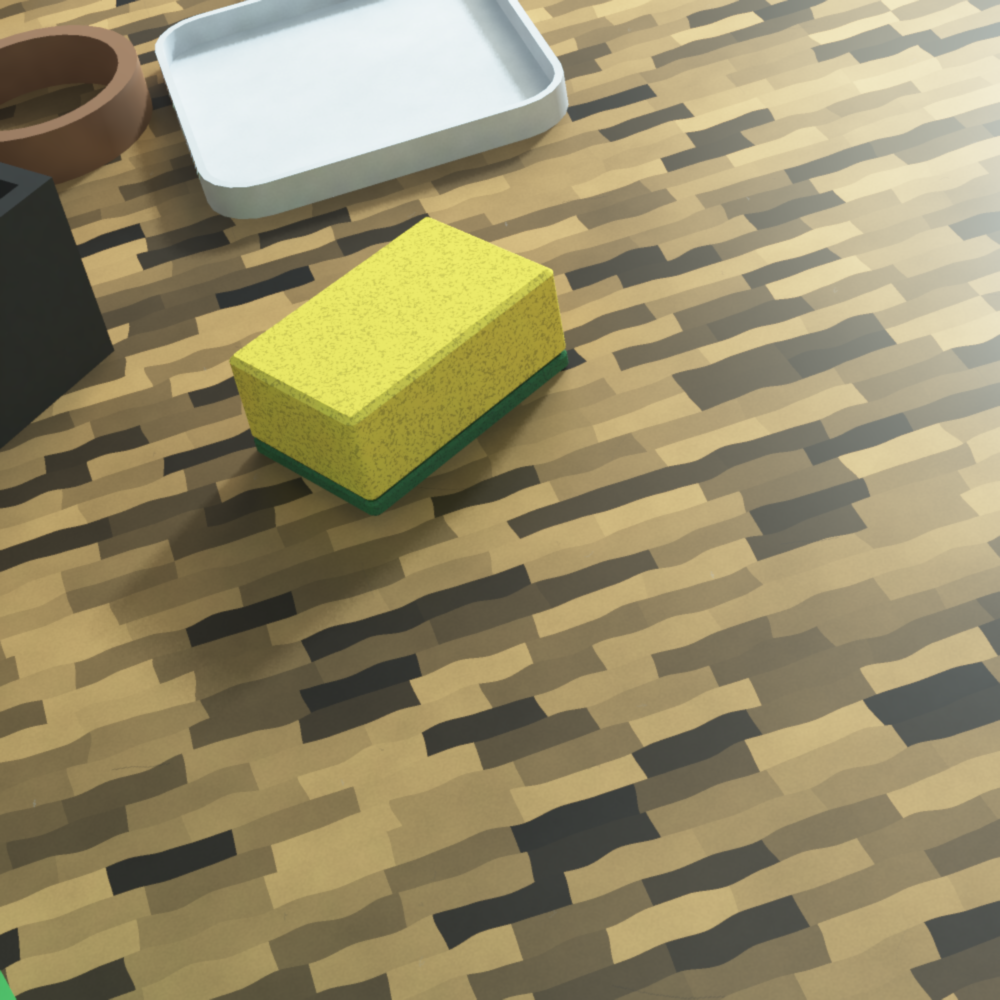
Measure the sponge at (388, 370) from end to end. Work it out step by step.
True size ≈ 10.6 cm
Edge pixels: (274, 459), (529, 261)
Apparent size = √((529 - 274)² + (459 - 261)²) = 323 px
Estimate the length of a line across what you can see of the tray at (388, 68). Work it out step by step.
True size ≈ 15.0 cm
Edge pixels: (182, 130), (533, 25)
Apparent size = √((533 - 182)² + (130 - 25)²) = 366 px
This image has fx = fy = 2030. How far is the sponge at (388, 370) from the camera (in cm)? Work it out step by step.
Depth = focal length × true size / apparent size = 2030 × 10.6 / 323 = 66.6 cm
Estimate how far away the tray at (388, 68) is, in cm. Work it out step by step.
Depth = focal length × true size / apparent size = 2030 × 15.0 / 366 = 83.2 cm
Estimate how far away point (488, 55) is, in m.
0.845
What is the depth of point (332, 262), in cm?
75.5
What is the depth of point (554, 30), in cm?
85.8
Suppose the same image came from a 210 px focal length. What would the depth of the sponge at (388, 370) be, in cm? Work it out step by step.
Depth = focal length × true size / apparent size = 210 × 10.6 / 323 = 6.9 cm
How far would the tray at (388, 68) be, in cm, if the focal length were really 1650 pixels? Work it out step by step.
Depth = focal length × true size / apparent size = 1650 × 15.0 / 366 = 67.6 cm
